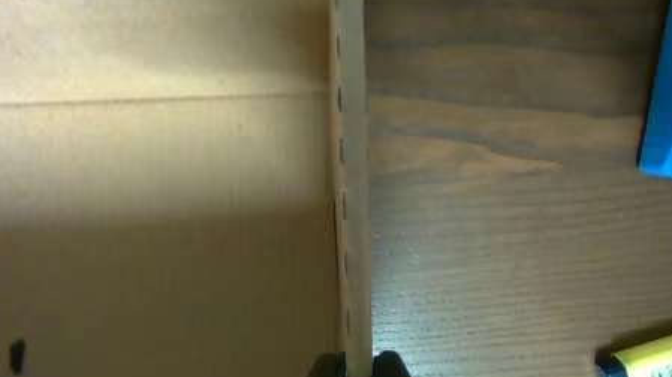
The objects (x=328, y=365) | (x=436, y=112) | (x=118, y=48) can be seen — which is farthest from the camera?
(x=436, y=112)

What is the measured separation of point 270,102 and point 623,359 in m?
0.183

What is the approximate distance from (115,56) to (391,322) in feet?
0.480

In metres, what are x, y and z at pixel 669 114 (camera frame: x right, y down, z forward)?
(0.130, -0.029, 0.182)

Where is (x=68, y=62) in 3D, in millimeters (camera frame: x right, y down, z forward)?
(-94, -44, 178)

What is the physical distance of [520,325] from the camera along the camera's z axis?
204 mm

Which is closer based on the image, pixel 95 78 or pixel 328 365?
pixel 328 365

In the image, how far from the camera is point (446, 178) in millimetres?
198

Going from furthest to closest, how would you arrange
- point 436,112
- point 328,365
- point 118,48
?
point 436,112 > point 118,48 > point 328,365

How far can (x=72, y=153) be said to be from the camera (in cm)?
19.0

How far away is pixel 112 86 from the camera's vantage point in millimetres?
185

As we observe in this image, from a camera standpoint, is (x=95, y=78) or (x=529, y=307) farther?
(x=529, y=307)

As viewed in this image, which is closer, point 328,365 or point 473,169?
point 328,365

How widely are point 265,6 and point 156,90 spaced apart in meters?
0.053

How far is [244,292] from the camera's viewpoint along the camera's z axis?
18.5 centimetres

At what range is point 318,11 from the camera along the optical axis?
0.556ft

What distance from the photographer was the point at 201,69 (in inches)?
7.14

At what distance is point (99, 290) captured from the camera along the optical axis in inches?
7.39

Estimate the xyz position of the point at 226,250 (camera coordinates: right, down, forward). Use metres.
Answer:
(-0.041, 0.024, 0.187)

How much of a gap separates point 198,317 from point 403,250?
0.085 m

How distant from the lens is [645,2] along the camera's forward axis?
19.4 centimetres

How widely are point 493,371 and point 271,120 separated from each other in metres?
0.143

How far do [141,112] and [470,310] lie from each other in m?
0.155
